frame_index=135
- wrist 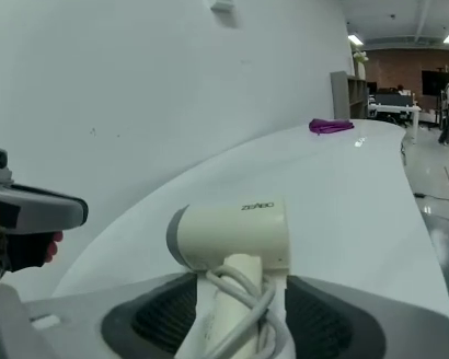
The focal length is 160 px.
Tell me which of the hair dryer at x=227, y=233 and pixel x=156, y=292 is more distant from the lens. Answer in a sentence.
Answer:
As for the hair dryer at x=227, y=233 and pixel x=156, y=292, the farther away is the hair dryer at x=227, y=233.
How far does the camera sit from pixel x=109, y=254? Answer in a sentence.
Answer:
Seen from the camera, pixel x=109, y=254 lies at a depth of 25.9 cm.
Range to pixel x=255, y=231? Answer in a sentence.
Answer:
The scene depth at pixel x=255, y=231 is 12.7 cm.
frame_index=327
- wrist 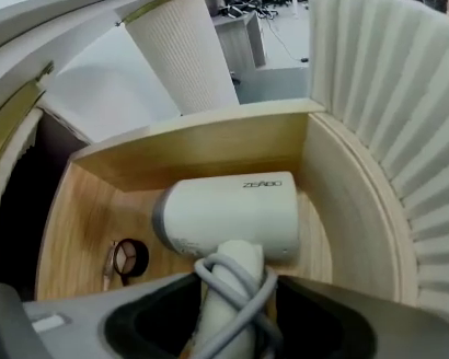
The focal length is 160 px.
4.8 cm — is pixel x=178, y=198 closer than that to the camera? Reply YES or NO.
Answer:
NO.
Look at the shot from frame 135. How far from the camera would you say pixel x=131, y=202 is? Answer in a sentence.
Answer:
Pixel x=131, y=202 is at a depth of 46.4 cm.
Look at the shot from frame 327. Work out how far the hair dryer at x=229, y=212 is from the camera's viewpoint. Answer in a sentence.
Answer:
The hair dryer at x=229, y=212 sits 9.8 cm from the camera.
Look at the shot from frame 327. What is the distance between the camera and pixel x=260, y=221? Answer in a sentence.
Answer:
The camera sees pixel x=260, y=221 at a depth of 9.3 cm.
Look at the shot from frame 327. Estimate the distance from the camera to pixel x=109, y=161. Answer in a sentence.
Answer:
Seen from the camera, pixel x=109, y=161 lies at a depth of 17.5 cm.
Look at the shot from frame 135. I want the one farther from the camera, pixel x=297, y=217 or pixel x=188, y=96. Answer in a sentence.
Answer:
Measured from the camera, the farther of pixel x=297, y=217 and pixel x=188, y=96 is pixel x=188, y=96.
